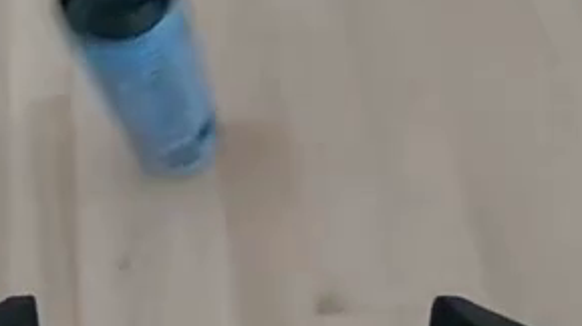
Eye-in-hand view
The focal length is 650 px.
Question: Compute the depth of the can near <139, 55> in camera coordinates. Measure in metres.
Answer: It's about 0.282 m away.

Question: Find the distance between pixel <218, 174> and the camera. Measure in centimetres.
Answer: Close to 41.4 cm.

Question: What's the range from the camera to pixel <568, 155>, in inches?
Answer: It's roughly 16.2 in from the lens.

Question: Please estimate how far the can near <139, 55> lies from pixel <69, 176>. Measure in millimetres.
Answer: Around 167 mm.

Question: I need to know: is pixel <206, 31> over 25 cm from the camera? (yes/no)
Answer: Yes.

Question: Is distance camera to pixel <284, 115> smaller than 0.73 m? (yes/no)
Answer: Yes.

